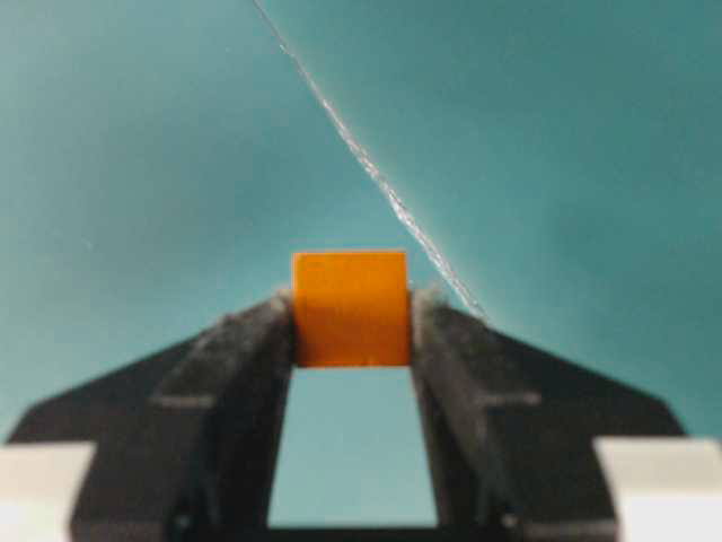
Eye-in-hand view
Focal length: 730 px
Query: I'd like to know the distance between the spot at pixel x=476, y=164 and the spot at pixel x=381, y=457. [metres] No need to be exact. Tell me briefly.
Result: Around 0.13 m.
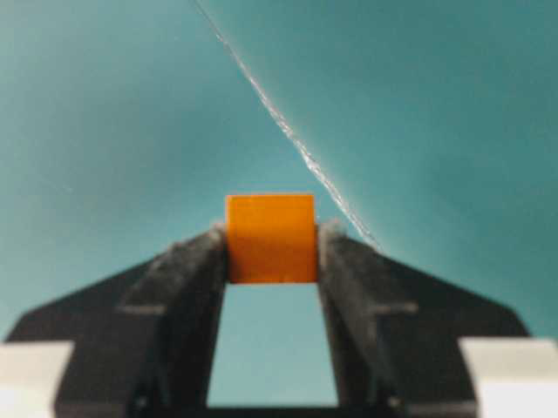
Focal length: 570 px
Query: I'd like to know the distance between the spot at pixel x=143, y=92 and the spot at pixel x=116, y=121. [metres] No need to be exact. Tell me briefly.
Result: Around 0.02 m.
